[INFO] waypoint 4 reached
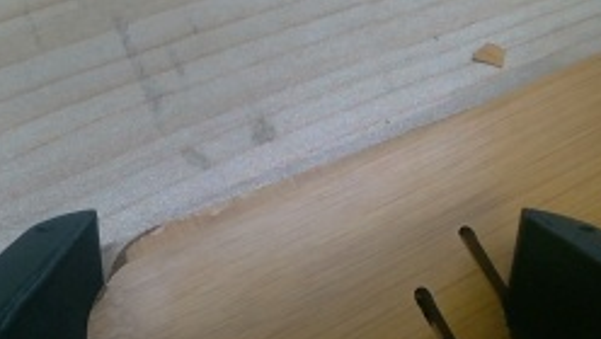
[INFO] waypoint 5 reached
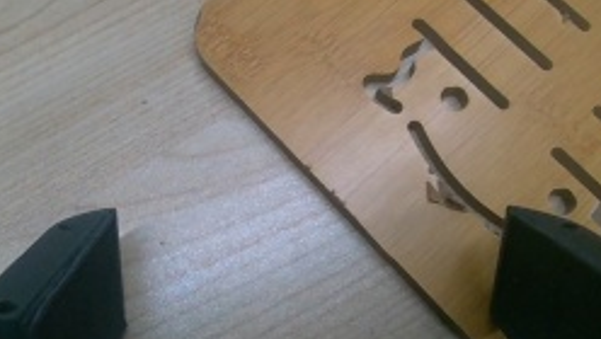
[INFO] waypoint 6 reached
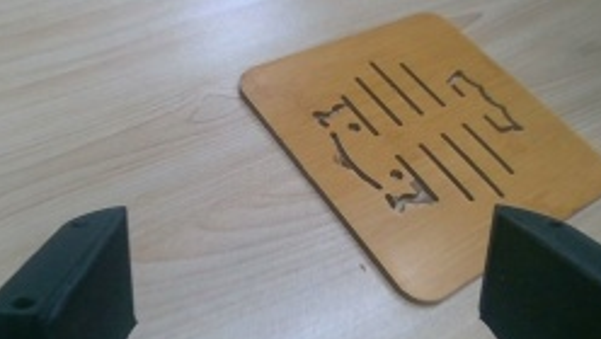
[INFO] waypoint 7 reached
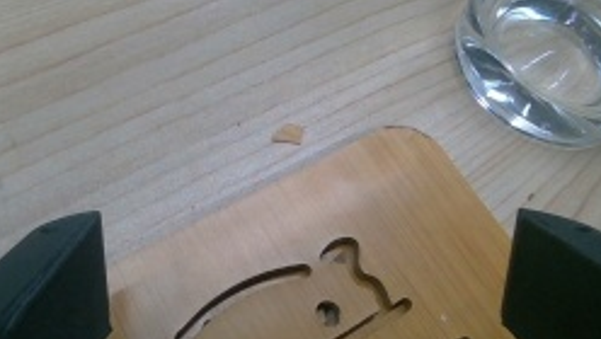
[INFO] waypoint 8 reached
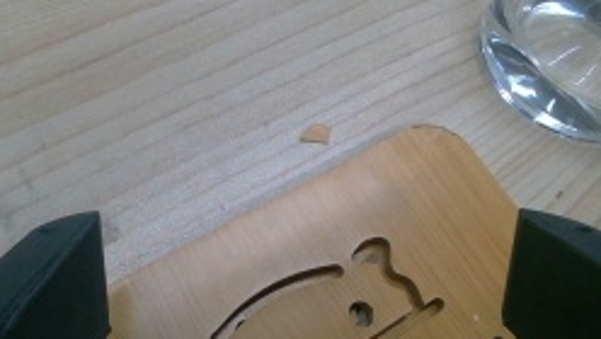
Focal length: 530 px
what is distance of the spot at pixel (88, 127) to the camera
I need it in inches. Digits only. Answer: 5.5
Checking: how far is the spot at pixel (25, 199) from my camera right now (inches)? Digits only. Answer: 5.0
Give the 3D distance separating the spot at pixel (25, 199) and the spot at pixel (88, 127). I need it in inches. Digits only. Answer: 1.0
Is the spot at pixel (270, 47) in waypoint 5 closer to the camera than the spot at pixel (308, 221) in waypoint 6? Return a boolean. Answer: True
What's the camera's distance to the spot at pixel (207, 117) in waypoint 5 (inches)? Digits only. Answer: 4.5
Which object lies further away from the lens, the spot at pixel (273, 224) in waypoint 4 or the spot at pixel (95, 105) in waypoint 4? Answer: spot at pixel (95, 105) in waypoint 4
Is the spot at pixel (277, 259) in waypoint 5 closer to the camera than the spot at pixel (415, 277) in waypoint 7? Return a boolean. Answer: True
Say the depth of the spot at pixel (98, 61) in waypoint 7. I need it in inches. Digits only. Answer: 6.0
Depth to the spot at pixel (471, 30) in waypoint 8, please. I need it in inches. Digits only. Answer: 7.3
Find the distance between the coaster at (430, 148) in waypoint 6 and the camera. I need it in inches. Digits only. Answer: 10.0
